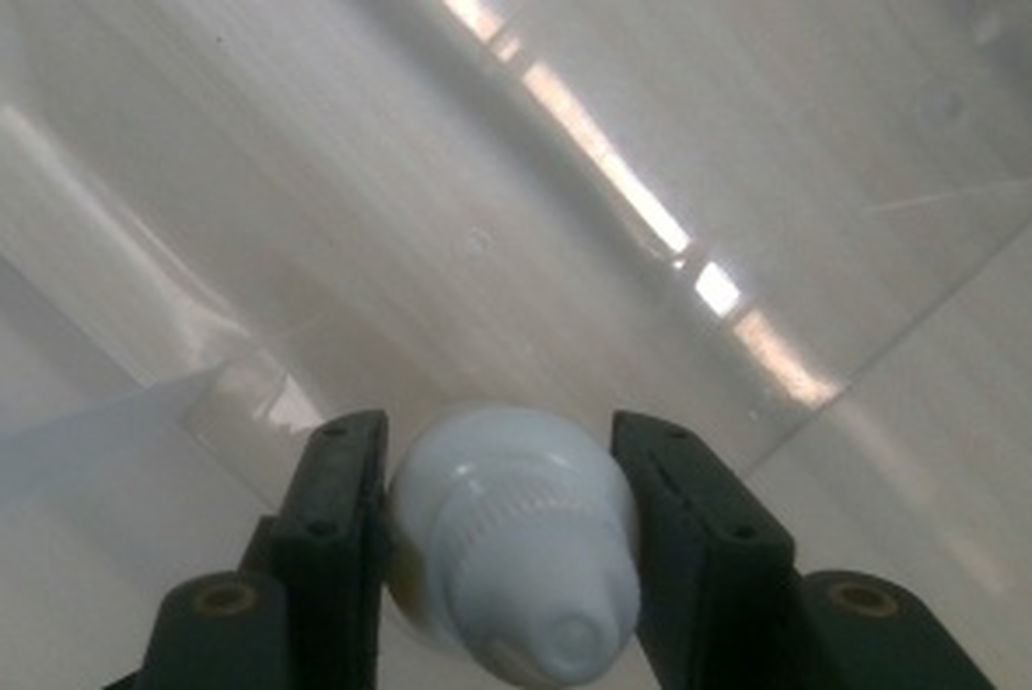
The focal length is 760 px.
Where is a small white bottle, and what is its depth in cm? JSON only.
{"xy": [512, 499], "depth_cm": 8.0}
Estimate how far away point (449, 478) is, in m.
0.087
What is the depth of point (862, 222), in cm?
14.7
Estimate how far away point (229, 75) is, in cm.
14.5
